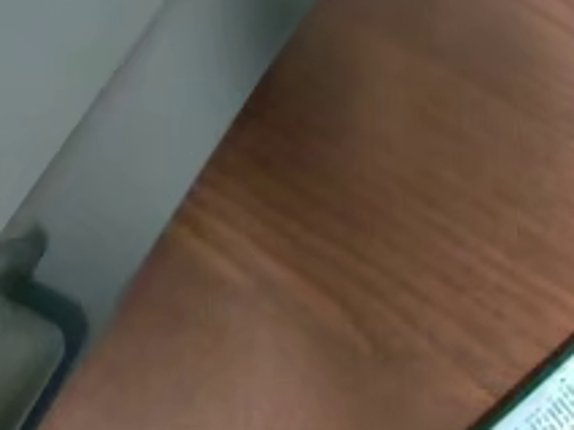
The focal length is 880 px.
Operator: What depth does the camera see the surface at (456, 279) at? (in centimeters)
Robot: 40.2 cm
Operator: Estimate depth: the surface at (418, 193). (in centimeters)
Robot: 41.2 cm
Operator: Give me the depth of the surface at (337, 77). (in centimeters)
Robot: 42.4 cm
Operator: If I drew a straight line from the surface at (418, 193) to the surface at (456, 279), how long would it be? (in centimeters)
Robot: 4.4 cm
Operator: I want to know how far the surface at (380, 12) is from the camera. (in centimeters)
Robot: 43.6 cm
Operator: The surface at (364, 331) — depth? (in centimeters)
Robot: 39.1 cm
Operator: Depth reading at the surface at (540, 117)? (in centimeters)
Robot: 43.0 cm
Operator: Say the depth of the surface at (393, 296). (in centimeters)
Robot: 39.7 cm
